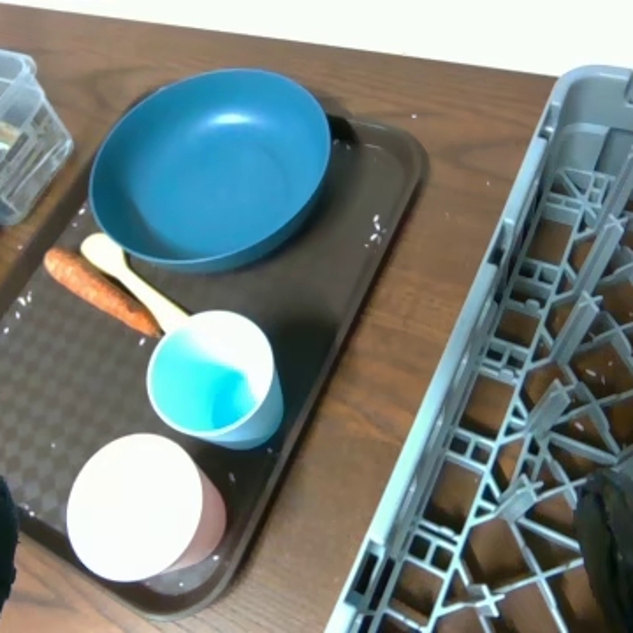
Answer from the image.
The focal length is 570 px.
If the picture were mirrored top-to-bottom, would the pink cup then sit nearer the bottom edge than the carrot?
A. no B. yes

A.

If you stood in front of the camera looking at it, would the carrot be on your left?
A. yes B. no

B.

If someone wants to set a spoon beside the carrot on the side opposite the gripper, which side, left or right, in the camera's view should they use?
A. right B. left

B.

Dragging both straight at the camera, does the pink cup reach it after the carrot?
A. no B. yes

A.

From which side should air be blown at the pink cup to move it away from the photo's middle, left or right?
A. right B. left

A.

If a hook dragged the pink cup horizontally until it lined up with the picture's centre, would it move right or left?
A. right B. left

A.

